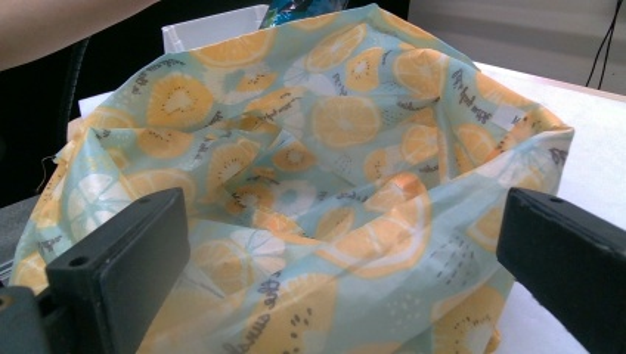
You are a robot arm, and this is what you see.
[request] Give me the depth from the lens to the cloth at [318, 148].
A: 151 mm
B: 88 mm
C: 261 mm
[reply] C
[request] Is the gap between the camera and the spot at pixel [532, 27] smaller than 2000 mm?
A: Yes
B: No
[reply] A
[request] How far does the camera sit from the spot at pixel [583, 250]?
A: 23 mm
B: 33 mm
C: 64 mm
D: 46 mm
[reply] C
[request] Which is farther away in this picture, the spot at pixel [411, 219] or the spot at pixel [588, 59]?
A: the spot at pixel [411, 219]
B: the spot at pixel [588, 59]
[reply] B
